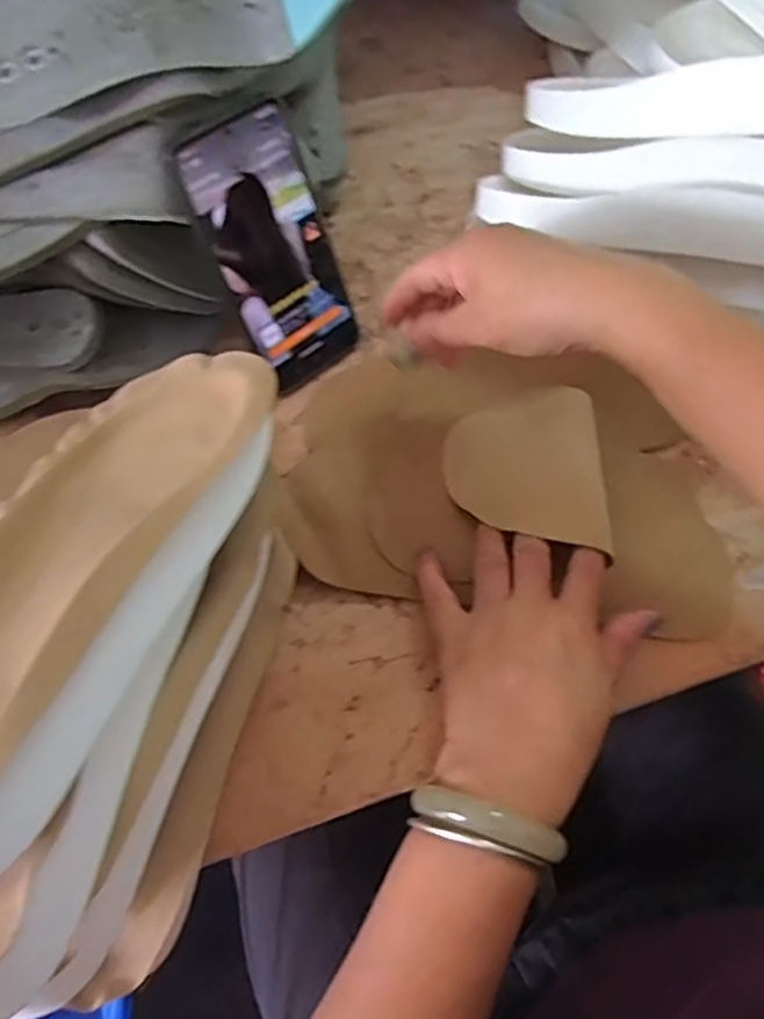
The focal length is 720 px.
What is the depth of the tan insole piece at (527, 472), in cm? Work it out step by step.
Opposite edges: (441, 470), (603, 470)
True size across the view ≈ 9.6 cm
Apparent size = 603 − 441 = 162 px
Distance = focal length × true size ÷ apparent size = 720 × 9.6 ÷ 162 = 42.7 cm
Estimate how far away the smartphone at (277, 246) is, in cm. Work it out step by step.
Opposite edges: (222, 123), (311, 380)
True size across the view ≈ 16.6 cm
Apparent size = √((311 − 222)² + (380 − 123)²) = 272 px
Distance = focal length × true size ÷ apparent size = 720 × 16.6 ÷ 272 = 43.9 cm
